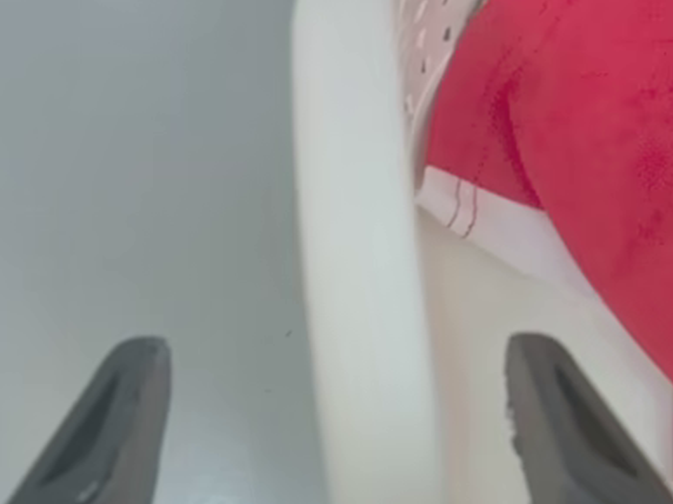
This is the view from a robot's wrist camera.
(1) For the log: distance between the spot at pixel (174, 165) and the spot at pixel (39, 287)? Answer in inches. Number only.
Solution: 2.1
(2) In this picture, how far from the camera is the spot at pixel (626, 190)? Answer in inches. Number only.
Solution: 7.9
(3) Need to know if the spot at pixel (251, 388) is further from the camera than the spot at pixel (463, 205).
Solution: yes
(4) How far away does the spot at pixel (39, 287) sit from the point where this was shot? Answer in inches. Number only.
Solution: 9.7
